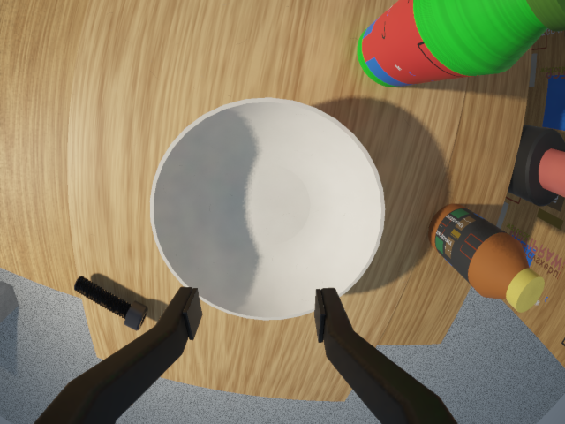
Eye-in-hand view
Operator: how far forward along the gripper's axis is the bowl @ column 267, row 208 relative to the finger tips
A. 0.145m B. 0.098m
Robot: A
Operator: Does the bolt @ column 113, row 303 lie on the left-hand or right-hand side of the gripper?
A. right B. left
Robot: B
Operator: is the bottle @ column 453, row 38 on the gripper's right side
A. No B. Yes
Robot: B
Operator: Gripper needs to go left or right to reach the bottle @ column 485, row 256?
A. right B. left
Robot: A
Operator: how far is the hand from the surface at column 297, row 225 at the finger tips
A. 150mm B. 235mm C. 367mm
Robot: A
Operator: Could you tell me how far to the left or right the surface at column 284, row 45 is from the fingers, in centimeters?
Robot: 1.3cm to the right
